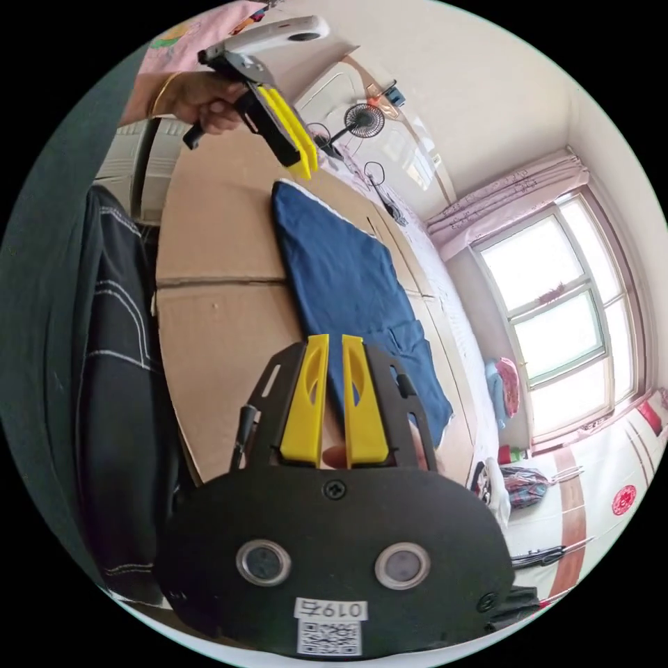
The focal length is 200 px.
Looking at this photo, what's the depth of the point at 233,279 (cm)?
Maybe 39.9 centimetres.
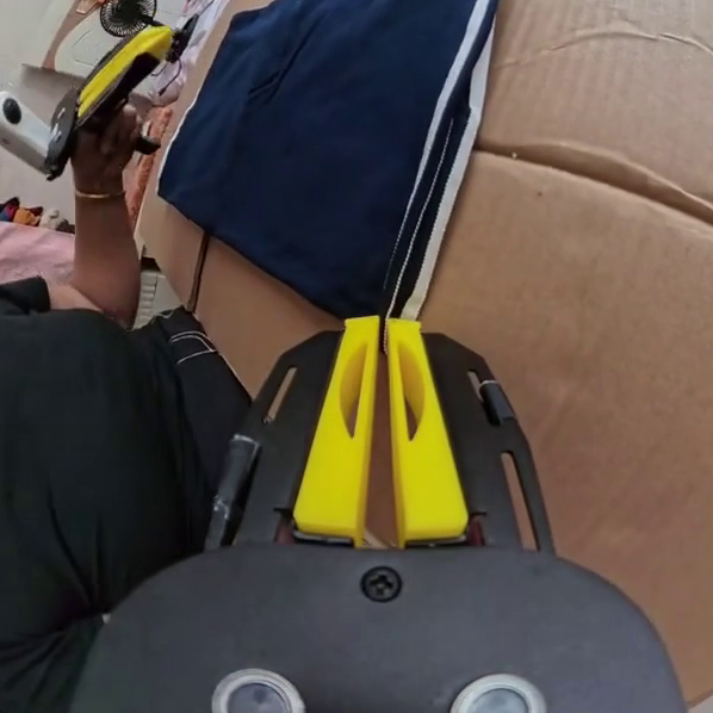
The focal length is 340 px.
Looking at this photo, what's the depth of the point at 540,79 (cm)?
Maybe 21.5 centimetres.
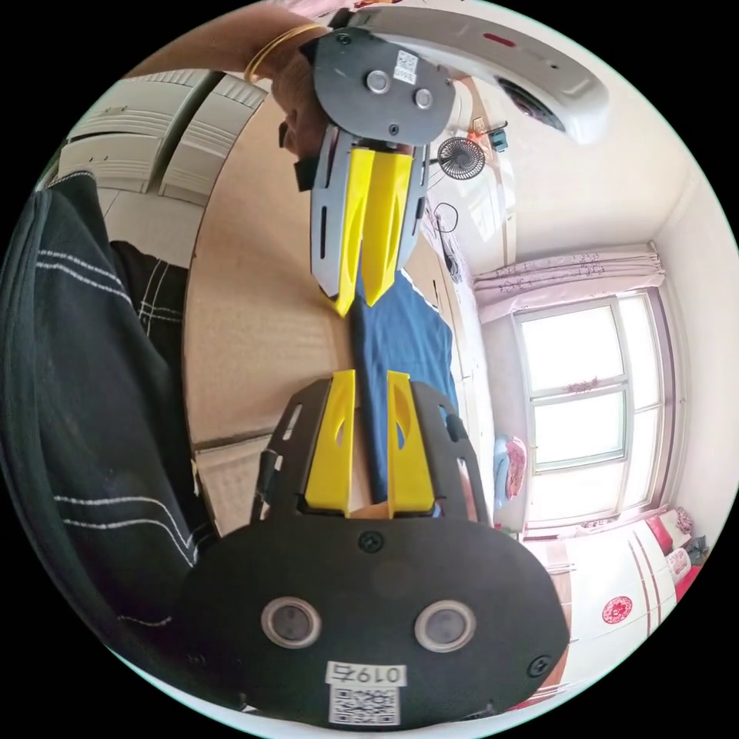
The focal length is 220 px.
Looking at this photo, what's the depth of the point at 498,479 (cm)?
Maybe 319.6 centimetres.
